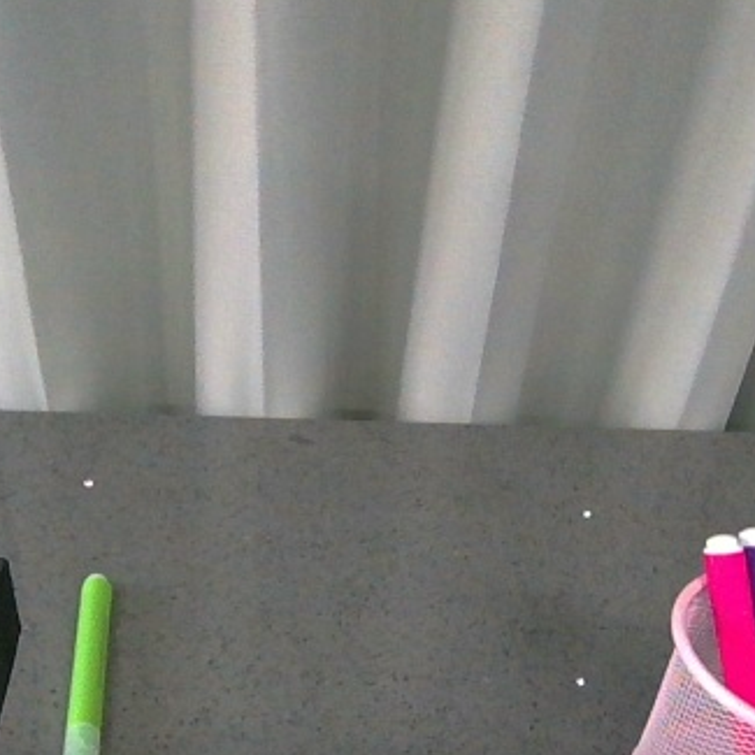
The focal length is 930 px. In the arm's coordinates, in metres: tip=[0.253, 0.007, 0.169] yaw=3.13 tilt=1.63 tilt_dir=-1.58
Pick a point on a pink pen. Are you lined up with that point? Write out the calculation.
Pink pen: at (728, 579)
Going straight down, the gripper lands: below the image
Error right in the image ≈ 0.160 m
Error up in the image ≈ 0.203 m
Image right, in the arm's axes = (cos(yaw), sin(yaw)) = (cos(3.13), sin(3.13)) = (-1.000, 0.012)
Image up, in the arm's axes = (-sin(yaw), cos(yaw)) = (-0.012, -1.000)
Move = error right × image right + error up × image up = 0.160 × (-1.000, 0.012) + 0.203 × (-0.012, -1.000) = (-0.162, -0.201) m
Goal = tip + move = (0.253, 0.007) + (-0.162, -0.201) = (0.091, -0.194) m
Distance to move = √((-0.162)² + (-0.201)²) = 0.258 m
Lined up (within 0.02 m)? 0.258 ≥ 0.02, so no
